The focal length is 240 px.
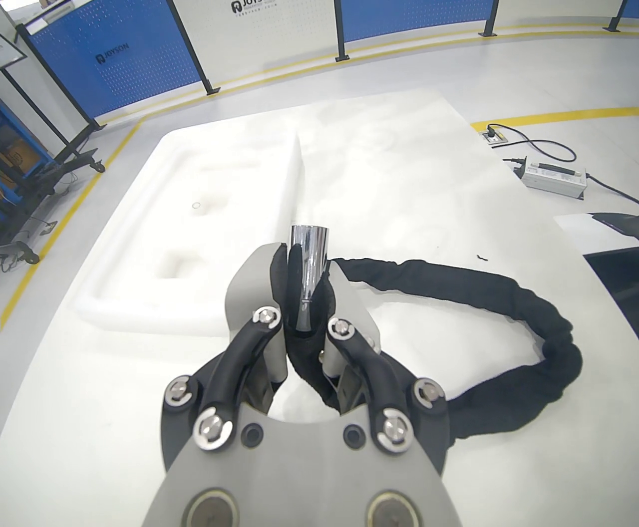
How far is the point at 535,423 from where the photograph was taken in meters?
0.152

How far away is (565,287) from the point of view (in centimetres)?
20.3

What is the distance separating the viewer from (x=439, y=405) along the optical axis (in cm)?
6.8

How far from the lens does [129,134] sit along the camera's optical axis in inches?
92.56

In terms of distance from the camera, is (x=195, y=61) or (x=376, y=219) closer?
(x=376, y=219)

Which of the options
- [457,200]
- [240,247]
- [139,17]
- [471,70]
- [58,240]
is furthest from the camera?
[139,17]

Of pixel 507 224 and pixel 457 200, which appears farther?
pixel 457 200

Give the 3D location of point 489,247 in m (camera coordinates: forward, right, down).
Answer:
(0.241, 0.191, -0.021)

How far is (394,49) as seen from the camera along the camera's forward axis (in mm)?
2260

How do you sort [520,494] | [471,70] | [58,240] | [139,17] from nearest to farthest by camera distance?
[520,494], [58,240], [471,70], [139,17]

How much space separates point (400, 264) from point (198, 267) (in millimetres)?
201

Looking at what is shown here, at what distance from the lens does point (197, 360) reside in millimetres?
219

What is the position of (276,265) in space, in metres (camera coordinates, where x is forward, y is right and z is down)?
(0.105, -0.013, -0.001)

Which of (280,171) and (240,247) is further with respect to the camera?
(280,171)

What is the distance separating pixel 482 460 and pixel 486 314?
0.111 meters

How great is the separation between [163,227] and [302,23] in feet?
9.481

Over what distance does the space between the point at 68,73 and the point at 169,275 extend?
3671 mm

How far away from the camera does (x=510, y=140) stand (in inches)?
47.00

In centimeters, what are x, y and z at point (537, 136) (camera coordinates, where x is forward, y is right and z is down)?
(118.7, 125.7, -70.9)

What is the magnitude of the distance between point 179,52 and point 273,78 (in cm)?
93.3

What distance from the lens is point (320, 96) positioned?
6.344 feet

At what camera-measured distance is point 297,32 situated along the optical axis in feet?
7.092

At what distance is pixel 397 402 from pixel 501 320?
0.195 m
